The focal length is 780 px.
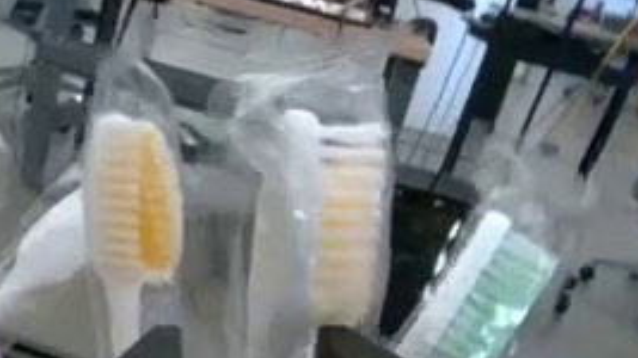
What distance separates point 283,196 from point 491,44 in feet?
9.54

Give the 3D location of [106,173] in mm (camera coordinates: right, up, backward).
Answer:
(-37, 1, -128)

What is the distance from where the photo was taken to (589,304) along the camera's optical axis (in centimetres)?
320.8

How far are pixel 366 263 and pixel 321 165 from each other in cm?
1.5

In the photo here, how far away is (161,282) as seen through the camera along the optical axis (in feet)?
0.41

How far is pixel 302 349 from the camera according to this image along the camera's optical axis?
0.11 metres

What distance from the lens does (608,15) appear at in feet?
9.39

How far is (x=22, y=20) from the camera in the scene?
2.97m

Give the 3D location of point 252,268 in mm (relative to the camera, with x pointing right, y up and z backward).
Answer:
(-10, -13, -114)

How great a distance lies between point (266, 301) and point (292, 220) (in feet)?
0.04

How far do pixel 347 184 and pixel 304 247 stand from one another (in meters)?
0.01

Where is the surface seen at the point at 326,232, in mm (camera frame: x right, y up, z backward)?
(0, -8, -111)

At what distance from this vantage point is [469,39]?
305.0 centimetres

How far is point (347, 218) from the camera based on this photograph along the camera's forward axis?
11.2 cm

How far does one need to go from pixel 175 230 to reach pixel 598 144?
3189 mm

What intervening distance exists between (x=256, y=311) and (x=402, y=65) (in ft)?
7.87

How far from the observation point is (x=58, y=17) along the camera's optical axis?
8.554 feet

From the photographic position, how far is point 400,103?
250.3 cm
